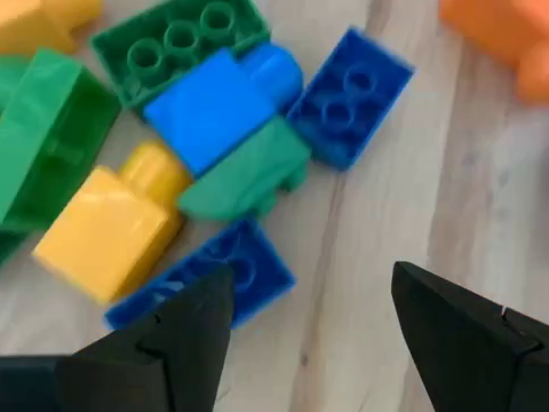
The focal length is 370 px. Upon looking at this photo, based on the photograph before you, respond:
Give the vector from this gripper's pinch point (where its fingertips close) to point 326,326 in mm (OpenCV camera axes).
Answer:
(12, 33, 55)

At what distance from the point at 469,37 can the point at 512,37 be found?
0.068 ft

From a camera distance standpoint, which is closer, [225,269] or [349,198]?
[225,269]

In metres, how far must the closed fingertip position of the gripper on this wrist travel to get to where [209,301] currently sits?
0.037

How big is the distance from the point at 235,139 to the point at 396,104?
0.085 meters

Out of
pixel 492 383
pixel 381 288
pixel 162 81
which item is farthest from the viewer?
pixel 381 288

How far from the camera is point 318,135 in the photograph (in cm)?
15.1

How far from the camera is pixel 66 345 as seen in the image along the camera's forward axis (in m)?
0.155

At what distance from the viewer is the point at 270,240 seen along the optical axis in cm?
16.6

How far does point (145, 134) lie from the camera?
0.545 ft

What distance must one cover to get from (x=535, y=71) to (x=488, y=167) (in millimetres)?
45

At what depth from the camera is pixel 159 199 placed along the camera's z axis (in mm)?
138

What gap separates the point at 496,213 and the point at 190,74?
0.151 meters

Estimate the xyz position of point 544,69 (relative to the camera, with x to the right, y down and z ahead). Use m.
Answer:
(0.112, -0.057, 0.152)

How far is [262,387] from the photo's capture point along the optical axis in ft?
0.523

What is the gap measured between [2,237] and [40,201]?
0.82 inches

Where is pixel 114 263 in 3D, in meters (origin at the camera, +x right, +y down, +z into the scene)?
(-0.056, 0.020, 0.130)

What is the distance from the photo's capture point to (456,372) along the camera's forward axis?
0.074 m

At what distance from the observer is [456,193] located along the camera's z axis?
17.4 cm

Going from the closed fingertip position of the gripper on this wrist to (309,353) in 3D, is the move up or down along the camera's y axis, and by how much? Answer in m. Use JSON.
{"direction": "down", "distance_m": 0.044}

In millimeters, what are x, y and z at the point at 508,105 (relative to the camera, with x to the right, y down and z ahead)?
(114, -49, 180)

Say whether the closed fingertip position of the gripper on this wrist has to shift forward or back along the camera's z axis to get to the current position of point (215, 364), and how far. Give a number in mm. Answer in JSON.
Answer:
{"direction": "back", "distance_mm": 23}

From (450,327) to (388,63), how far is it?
0.117m

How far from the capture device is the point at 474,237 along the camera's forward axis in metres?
0.172

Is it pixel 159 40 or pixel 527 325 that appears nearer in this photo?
pixel 527 325

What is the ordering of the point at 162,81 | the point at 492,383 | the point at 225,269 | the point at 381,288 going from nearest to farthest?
the point at 492,383, the point at 225,269, the point at 162,81, the point at 381,288

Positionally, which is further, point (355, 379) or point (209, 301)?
point (355, 379)
